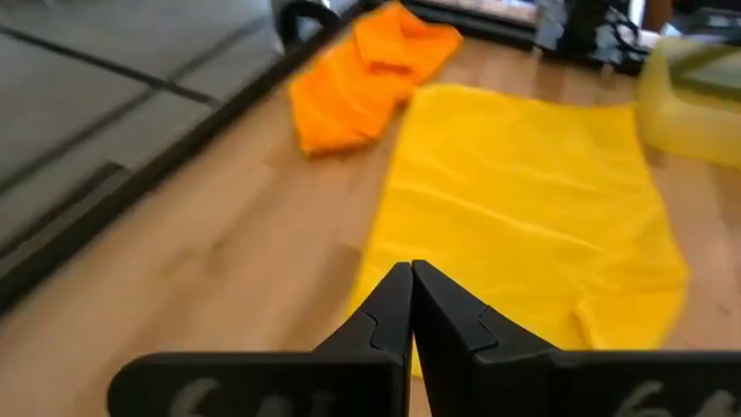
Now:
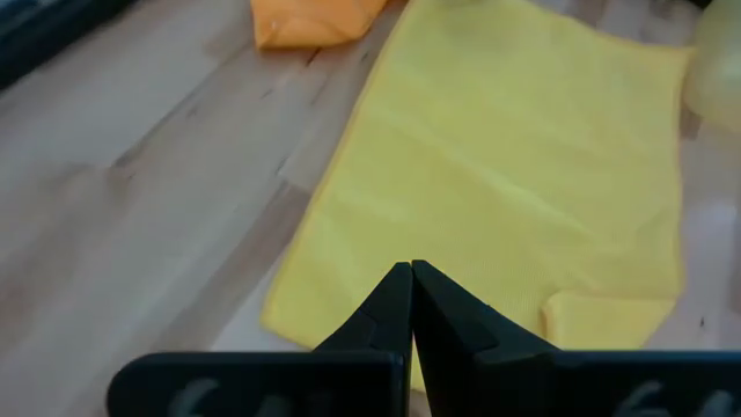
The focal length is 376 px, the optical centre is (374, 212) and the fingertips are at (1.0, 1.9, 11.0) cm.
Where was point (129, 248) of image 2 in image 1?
[226, 308]
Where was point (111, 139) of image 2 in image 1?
[205, 232]
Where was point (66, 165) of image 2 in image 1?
[175, 253]
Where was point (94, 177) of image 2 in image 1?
[196, 259]
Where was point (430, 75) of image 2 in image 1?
[437, 154]
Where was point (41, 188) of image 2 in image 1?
[158, 272]
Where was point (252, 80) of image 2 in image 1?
[303, 180]
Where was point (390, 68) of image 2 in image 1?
[407, 152]
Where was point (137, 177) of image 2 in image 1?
[226, 257]
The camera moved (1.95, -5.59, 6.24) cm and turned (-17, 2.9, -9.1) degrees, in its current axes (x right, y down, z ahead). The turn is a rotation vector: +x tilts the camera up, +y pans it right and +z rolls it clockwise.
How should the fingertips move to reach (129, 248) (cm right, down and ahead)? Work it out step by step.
In image 1: (226, 308)
Lens distortion: small
With the camera's turn undone = (226, 308) rotated by (17, -2.9, 9.1) degrees = (202, 170)
Parallax in y = 170 - 248 = -78 px
Pixels from centre = 170 - 212 = -42 px
Depth = (focal length * move down - pixels from centre * move ahead) / parallax = (376 * (-5.59) - (-42) * 6.24) / (-78) = (-2101.84 - (-262.08)) / (-78) = -1839.76 / (-78) = 23.6 cm
Right of the camera = (x - centre x) * depth / focal length = (129 - 374) * 23.6 / 376 = -15.4 cm
Down from the camera = (y - centre y) * depth / focal length = (248 - 212) * 23.6 / 376 = 2.3 cm
From the fingertips = (right, down, depth) - fingertips = (-15.4, 2.3, 23.6) - (1.0, 1.9, 11.0) = (-16.4, 0.4, 12.6) cm
Between the fingers? no
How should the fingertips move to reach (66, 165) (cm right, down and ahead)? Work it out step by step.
In image 1: (175, 253)
Lens distortion: small
With the camera's turn undone = (175, 253) rotated by (17, -2.9, 9.1) degrees = (149, 105)
Parallax in x = 149 - 66 = 83 px
Pixels from centre = 149 - 374 = -225 px
Depth = (focal length * move right - pixels from centre * move ahead) / parallax = (376 * 1.95 - (-225) * 6.24) / 83 = (733.2 - (-1404)) / 83 = 2137.2 / 83 = 25.7 cm
Right of the camera ~ -21.3 cm
Down from the camera ~ -3.3 cm
From the fingertips = (right, down, depth) - fingertips = (-21.3, -3.3, 25.7) - (1.0, 1.9, 11.0) = (-22.3, -5.2, 14.7) cm
Between the fingers? no
